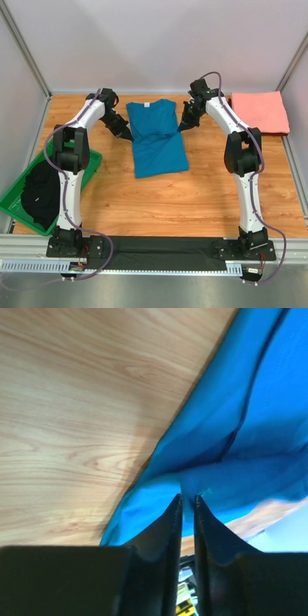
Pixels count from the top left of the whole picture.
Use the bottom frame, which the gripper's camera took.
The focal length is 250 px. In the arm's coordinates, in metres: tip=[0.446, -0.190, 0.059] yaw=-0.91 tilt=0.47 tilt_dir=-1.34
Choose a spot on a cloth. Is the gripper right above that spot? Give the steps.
Cloth: pixel (269, 404)
Spot straight below the gripper: (163, 447)
Offset right in the picture ≈ 0.078 m
Offset up in the picture ≈ 0.010 m
Picture right, in the arm's axes = (cos(yaw), sin(yaw)) = (cos(-0.91), sin(-0.91)) = (0.614, -0.790)
Picture up, in the arm's axes = (-sin(yaw), cos(yaw)) = (0.790, 0.614)
Move = offset right × picture right + offset up × picture up = 0.078 × (0.614, -0.790) + 0.010 × (0.790, 0.614) = (0.056, -0.055) m
Target = tip + move = (0.446, -0.190) + (0.056, -0.055) = (0.502, -0.245) m
Length of the move = √(0.056² + (-0.055)²) = 0.078 m
Lined up (within 0.02 m)? 0.078 ≥ 0.02, so no
